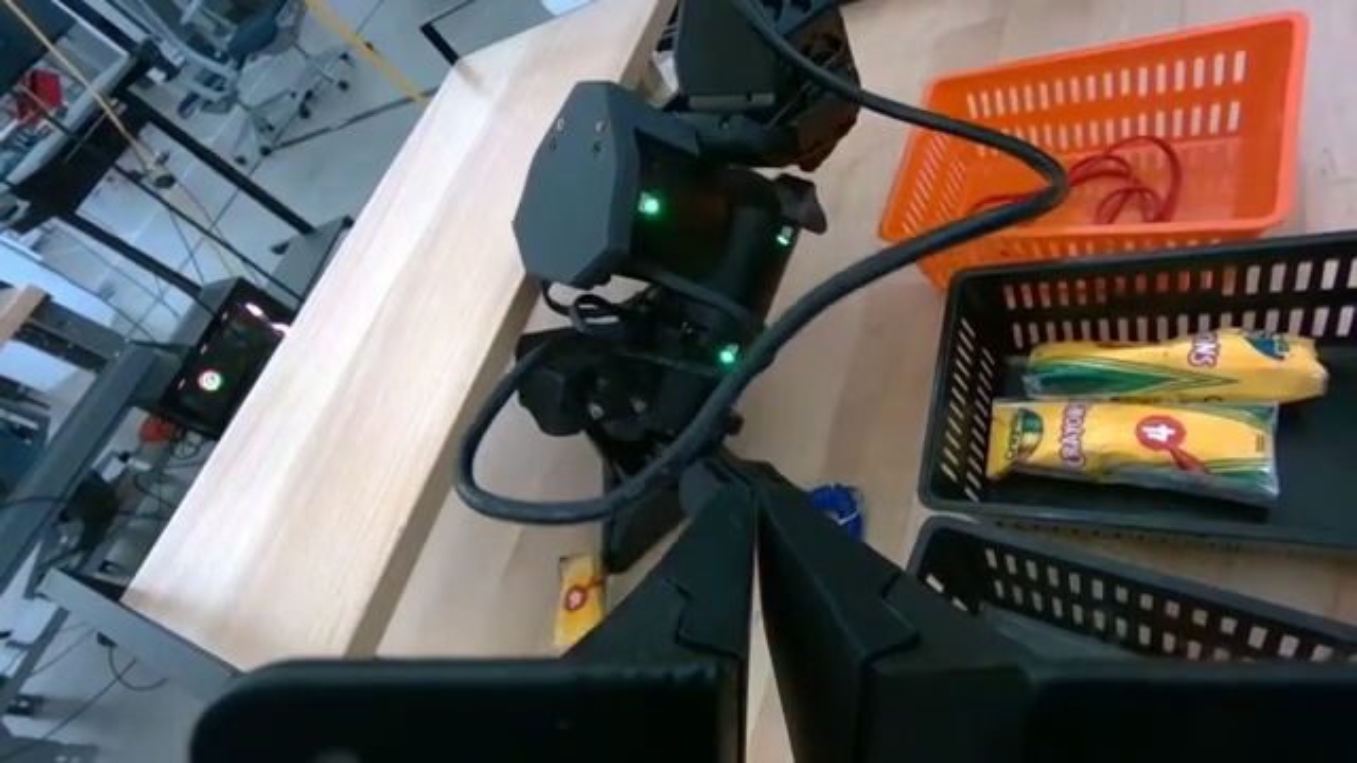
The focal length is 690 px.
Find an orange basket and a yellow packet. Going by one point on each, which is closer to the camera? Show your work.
Orange basket: at (1199, 87), depth: about 31.1 cm
Yellow packet: at (1232, 363), depth: about 24.6 cm
Comparison: 24.6 < 31.1
Answer: yellow packet
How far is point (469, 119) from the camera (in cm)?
43.0
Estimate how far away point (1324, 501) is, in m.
0.237
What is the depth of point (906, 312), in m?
0.369
